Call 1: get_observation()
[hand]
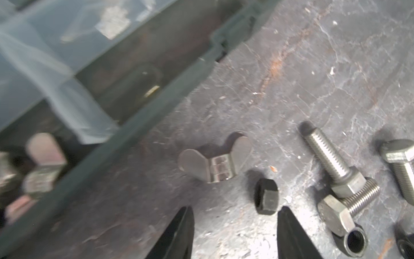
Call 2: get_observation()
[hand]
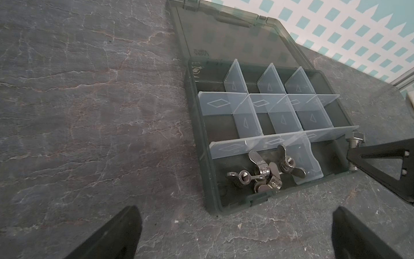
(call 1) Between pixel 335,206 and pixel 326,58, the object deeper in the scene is pixel 326,58.
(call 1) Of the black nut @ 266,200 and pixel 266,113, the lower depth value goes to the black nut @ 266,200.
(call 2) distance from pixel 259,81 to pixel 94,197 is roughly twenty-nine centimetres
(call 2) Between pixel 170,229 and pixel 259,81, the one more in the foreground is pixel 170,229.
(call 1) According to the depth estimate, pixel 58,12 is ten centimetres from the camera.
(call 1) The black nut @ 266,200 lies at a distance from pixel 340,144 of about nine centimetres.
